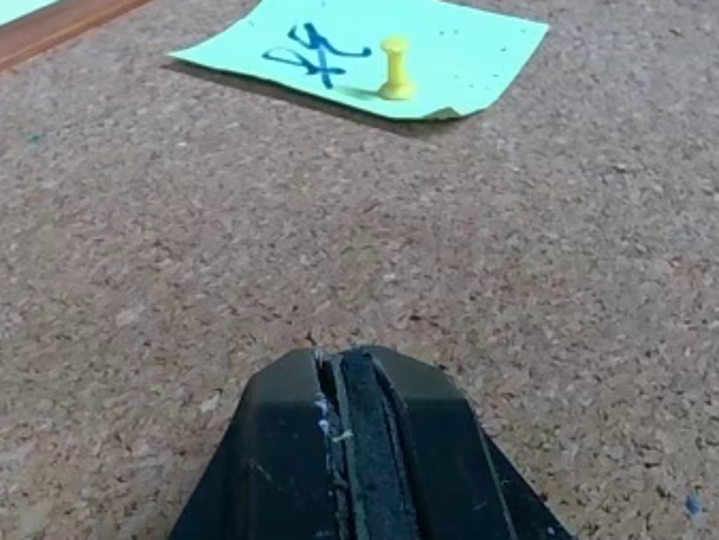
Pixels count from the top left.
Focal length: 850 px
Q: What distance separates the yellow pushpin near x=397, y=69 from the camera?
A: 19.0 centimeters
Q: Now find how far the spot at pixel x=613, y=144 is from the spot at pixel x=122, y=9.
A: 13.8 centimeters
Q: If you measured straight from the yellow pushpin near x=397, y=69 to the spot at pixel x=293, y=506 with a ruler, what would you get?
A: 14.0 centimeters
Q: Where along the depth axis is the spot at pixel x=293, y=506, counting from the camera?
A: 6.5 centimeters
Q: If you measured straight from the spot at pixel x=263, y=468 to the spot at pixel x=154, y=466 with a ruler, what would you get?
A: 5.0 centimeters
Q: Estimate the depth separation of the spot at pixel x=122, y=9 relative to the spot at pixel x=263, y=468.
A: 16.4 centimeters
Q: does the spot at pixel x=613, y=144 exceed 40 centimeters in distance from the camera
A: no
